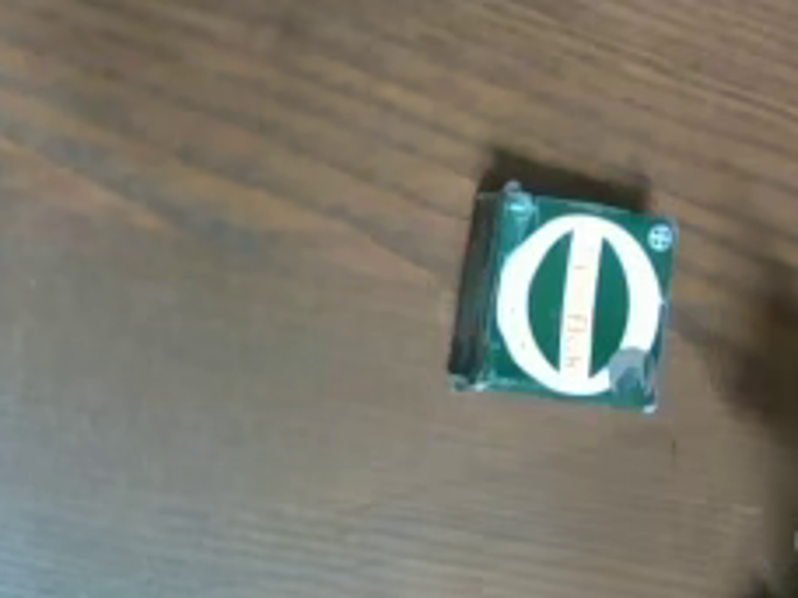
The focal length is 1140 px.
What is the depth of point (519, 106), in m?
0.384
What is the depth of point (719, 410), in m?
0.399
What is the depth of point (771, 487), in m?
0.403
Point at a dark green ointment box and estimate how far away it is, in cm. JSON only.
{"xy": [568, 260], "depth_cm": 36.0}
